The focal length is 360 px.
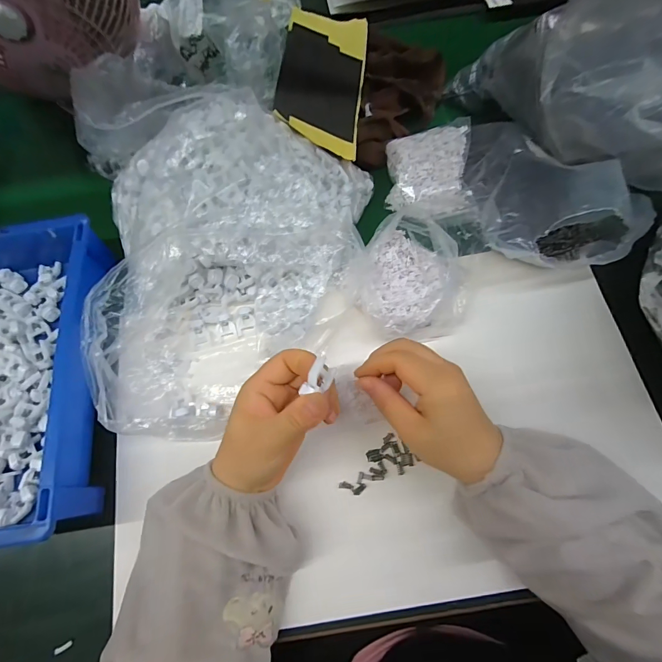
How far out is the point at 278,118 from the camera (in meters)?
0.369

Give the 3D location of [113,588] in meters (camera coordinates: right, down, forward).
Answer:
(-0.189, 0.224, 0.296)

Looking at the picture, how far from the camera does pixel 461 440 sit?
245 millimetres

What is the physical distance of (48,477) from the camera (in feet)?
0.873

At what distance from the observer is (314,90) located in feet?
1.438

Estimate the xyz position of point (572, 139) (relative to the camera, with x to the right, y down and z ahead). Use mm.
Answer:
(222, -175, 339)

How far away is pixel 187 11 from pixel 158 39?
0.161 feet

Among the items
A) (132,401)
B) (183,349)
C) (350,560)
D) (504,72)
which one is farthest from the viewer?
(504,72)

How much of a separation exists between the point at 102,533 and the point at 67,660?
0.094 meters

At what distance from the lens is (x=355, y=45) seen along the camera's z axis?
17.76 inches

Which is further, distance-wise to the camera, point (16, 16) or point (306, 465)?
point (16, 16)

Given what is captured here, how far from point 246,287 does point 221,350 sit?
0.072 metres

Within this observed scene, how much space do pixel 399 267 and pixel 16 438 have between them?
0.399 m

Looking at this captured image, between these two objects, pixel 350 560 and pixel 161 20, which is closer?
pixel 350 560

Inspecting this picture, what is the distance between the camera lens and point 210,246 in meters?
0.368

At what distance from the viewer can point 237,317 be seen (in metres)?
0.375

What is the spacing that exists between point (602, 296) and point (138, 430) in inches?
18.27

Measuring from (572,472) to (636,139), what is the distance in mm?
275

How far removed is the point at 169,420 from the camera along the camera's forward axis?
30.6 centimetres

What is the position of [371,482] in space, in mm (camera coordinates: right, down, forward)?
(37, 138, 319)

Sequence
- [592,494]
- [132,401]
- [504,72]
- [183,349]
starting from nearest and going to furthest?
1. [592,494]
2. [132,401]
3. [183,349]
4. [504,72]

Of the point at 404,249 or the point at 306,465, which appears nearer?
the point at 306,465

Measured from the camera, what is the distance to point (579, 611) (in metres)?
0.242
